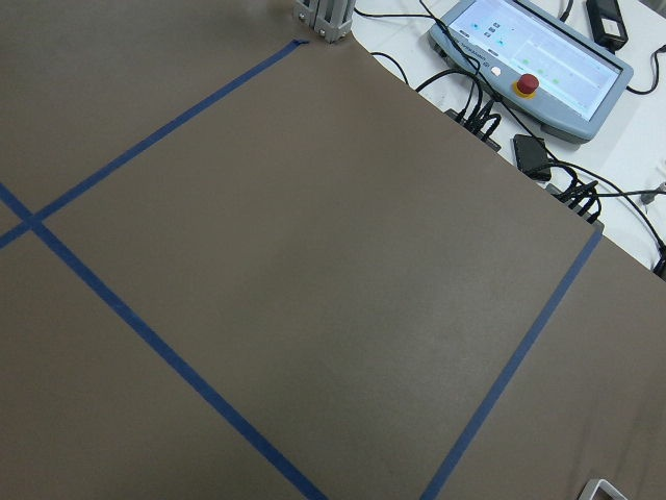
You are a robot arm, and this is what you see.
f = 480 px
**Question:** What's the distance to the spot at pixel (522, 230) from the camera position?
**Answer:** Close to 0.510 m.

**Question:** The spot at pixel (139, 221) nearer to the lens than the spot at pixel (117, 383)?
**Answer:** nope

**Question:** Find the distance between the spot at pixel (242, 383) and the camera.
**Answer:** Around 0.385 m.

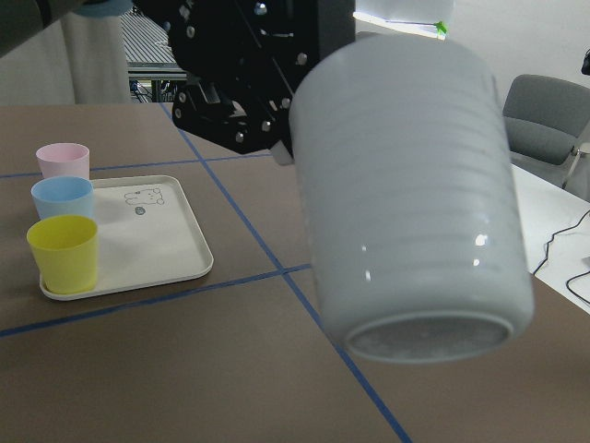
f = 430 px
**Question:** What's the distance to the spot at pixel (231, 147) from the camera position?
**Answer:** Close to 0.232 m.

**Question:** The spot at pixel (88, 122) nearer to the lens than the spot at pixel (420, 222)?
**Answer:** nope

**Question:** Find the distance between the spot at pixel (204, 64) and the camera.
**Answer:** Around 0.210 m.

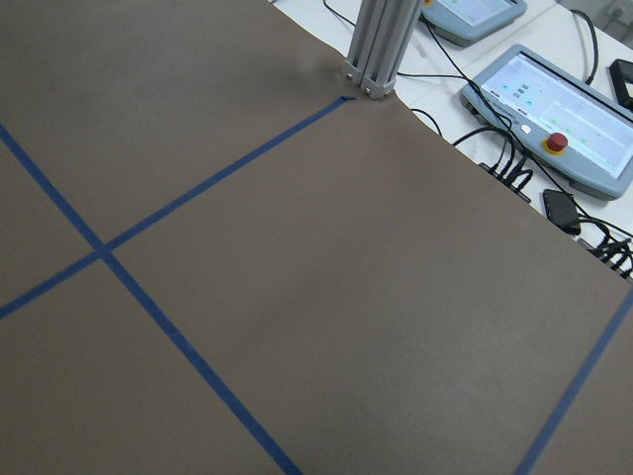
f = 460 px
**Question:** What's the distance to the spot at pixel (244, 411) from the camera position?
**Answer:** Close to 0.374 m.

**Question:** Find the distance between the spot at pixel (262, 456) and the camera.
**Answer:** Around 0.359 m.

